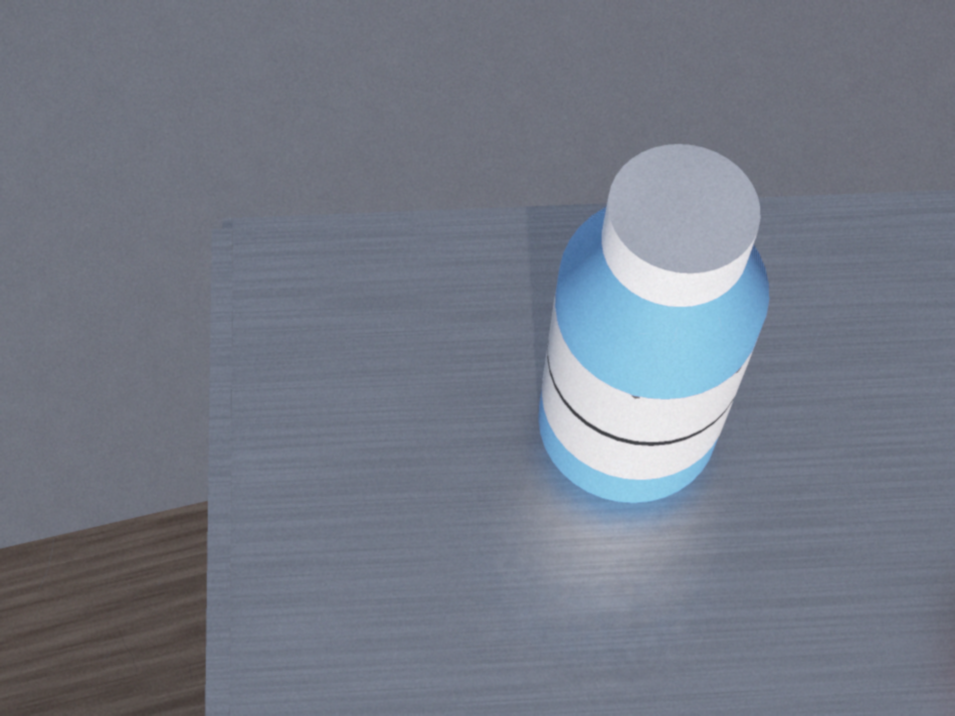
[request] Depth of the spot at pixel (504, 503) from the viewer? Roughly is fine.
[reply] I'd estimate 0.39 m.
[request] Depth estimate for the bottle at (654, 325), please. Roughly is fine.
[reply] 0.33 m, roughly.
[request] Give me the depth of the spot at pixel (590, 562). Roughly is fine.
[reply] Roughly 0.39 m from the viewpoint.
[request] how much farther is the spot at pixel (632, 440) compared to the spot at pixel (633, 225)
Roughly is fine.
[reply] 0.05 m.
[request] distance camera the spot at pixel (627, 370)
Roughly is fine.
[reply] The depth is 0.33 m.
[request] Report the depth value at the spot at pixel (650, 286). Roughly is fine.
[reply] About 0.32 m.
